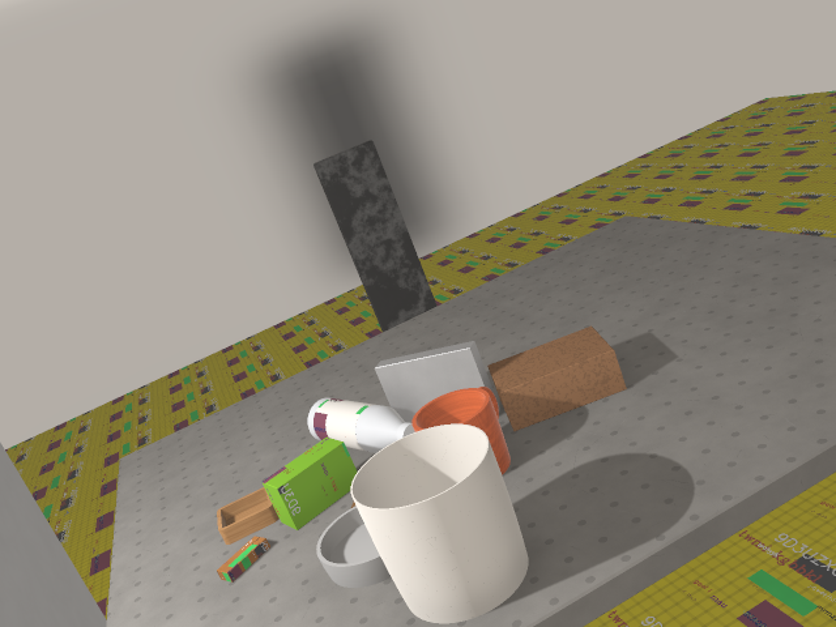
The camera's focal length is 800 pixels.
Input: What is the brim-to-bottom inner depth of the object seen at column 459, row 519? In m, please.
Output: 0.121 m
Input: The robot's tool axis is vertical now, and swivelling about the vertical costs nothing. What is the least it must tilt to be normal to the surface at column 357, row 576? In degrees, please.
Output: 85°
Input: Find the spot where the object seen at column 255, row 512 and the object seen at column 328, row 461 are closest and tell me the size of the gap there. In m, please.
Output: 0.012 m
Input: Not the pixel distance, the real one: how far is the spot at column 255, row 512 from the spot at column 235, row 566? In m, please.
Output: 0.093 m
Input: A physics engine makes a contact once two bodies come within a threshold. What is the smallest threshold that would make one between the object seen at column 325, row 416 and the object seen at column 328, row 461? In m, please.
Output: 0.035 m
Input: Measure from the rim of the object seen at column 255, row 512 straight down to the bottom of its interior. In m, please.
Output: 0.016 m
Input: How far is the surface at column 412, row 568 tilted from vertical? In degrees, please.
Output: 2°
